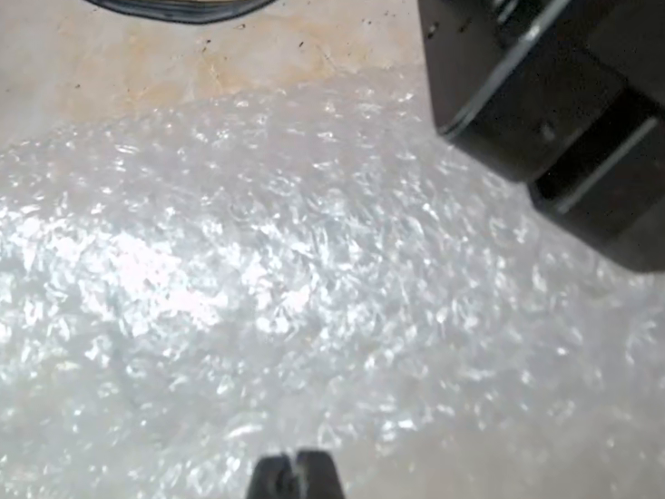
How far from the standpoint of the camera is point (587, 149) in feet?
0.272

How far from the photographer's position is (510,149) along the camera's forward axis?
0.080m

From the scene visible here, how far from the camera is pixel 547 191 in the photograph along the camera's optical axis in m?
0.088

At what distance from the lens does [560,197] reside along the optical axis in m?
0.086

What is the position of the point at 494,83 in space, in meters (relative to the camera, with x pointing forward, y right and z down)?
(0.077, 0.020, -0.020)

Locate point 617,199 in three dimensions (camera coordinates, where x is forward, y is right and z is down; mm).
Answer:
(82, 37, -7)

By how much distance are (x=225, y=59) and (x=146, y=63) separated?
0.163ft

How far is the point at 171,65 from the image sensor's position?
305 millimetres

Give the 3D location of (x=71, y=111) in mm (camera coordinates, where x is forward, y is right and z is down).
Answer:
(311, -141, -70)

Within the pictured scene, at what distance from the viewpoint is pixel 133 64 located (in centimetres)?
31.4

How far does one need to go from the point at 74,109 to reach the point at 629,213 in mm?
297

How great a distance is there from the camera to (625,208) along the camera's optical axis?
8.3 cm

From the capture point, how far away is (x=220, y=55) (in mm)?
296

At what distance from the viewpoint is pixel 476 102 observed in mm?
79
